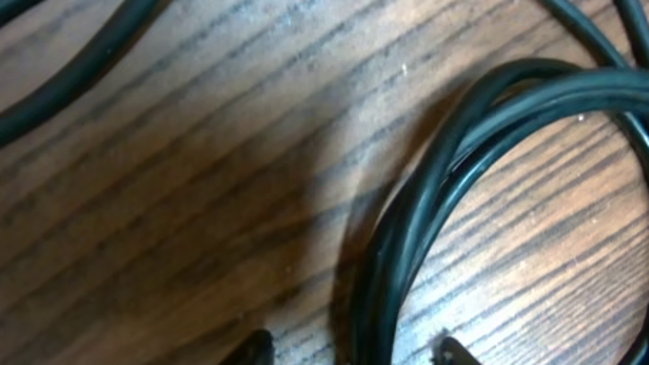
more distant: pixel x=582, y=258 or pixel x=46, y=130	pixel x=582, y=258
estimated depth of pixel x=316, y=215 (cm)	9.9
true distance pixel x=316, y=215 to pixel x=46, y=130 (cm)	5.2
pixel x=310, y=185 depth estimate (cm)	9.7
